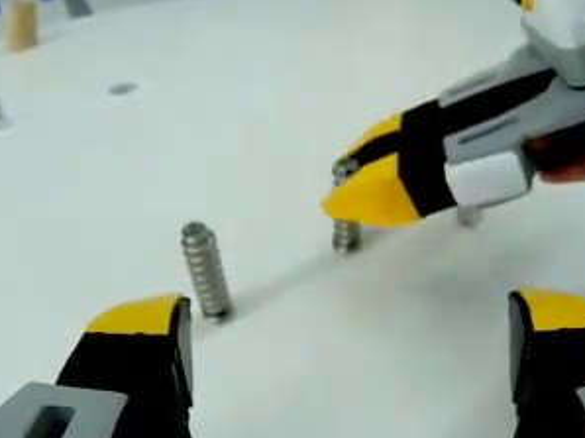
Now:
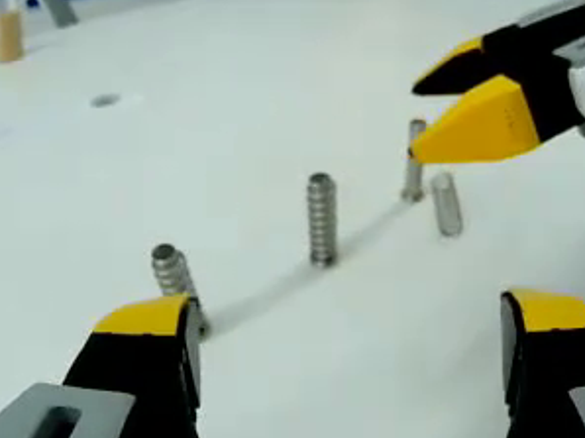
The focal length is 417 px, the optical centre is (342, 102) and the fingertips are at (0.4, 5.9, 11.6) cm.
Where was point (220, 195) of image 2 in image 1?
[240, 182]
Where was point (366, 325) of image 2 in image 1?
[386, 310]
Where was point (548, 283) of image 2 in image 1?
[557, 281]
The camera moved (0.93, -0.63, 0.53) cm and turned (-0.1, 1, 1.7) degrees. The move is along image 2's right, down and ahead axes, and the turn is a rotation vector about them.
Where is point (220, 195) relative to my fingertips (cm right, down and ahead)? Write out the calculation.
Same point in image 1: (240, 182)
Lens distortion: too large to triangulate
Depth ≈ 28.5 cm
Right of the camera ≈ -8.7 cm
Down from the camera ≈ 6.6 cm
Offset = (right, down, depth) - fingertips = (-8.7, 6.6, 28.5) - (0.4, 5.9, 11.6) = (-9.1, 0.7, 16.9) cm
Between the fingers? no
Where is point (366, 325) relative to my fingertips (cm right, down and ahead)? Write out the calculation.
Same point in image 1: (386, 310)
Lens distortion: too large to triangulate
Depth ≈ 18.6 cm
Right of the camera ≈ 1.2 cm
Down from the camera ≈ 11.0 cm
Offset = (right, down, depth) - fingertips = (1.2, 11.0, 18.6) - (0.4, 5.9, 11.6) = (0.8, 5.1, 7.0) cm
Between the fingers? no
